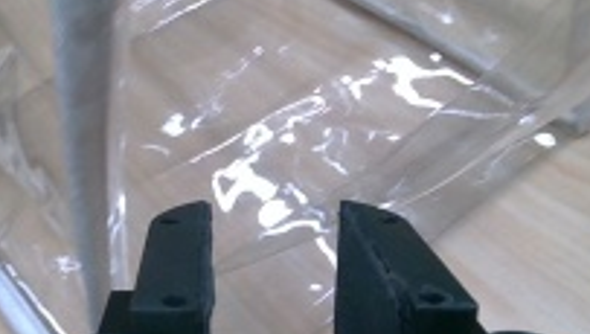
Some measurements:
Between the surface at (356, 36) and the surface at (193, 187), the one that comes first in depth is the surface at (193, 187).
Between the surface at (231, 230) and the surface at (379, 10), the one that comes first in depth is the surface at (231, 230).
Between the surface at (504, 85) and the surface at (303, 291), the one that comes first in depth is the surface at (303, 291).
